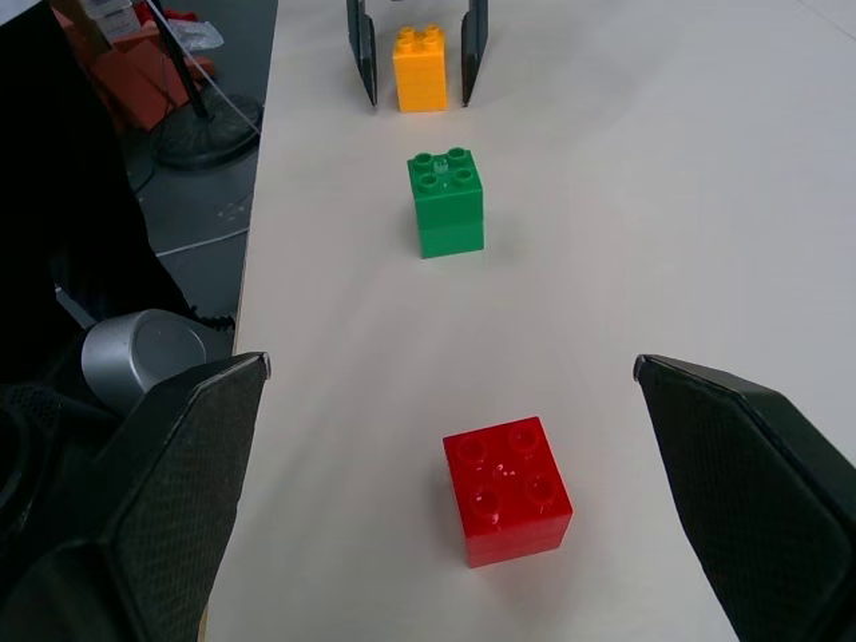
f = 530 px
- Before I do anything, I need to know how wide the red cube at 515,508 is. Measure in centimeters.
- It measures about 2.9 centimeters.
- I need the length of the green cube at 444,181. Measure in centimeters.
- Maybe 4.4 centimeters.
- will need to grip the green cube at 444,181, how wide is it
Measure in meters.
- About 0.028 meters.
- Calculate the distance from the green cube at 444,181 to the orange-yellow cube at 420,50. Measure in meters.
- Roughly 0.125 meters in a straight line.
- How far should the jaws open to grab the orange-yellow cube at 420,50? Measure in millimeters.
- About 29 millimeters.
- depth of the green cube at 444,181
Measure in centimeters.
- Around 23.1 centimeters.
